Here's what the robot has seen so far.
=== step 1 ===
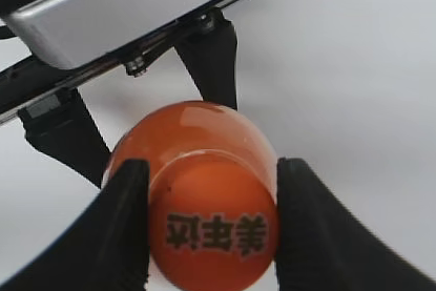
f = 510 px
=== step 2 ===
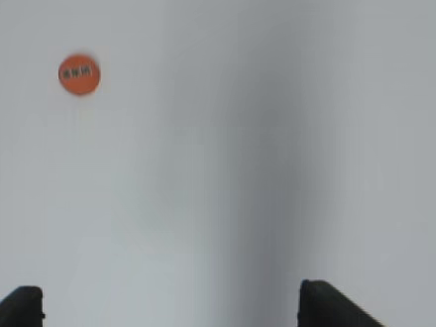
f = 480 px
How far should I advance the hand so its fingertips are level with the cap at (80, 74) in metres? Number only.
0.300
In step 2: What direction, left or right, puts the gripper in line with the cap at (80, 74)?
left
